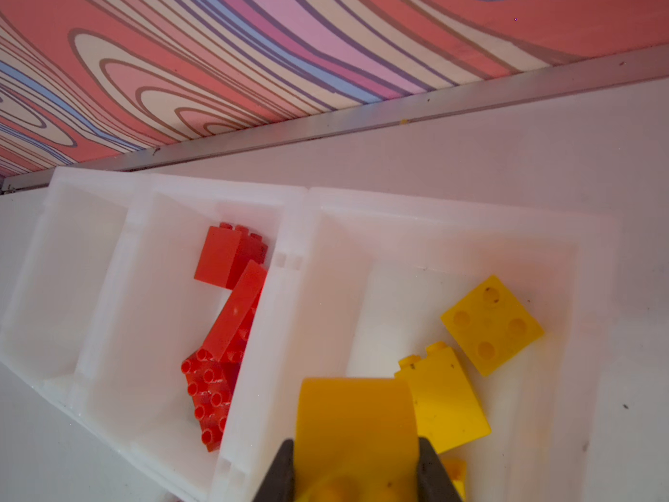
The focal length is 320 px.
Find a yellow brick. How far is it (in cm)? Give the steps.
Position in the image: (489, 321)
Edges: (461, 347), (520, 302)
Span in pixels = sqrt((520 - 461)^2 + (347 - 302)^2) = 74 px
Actual span: about 3.2 cm
Distance = focal length * actual span / span in pixels = 320 * 3.2 / 74 = 13.8 cm
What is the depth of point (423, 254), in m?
0.17
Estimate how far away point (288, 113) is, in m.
0.30
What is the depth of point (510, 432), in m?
0.17
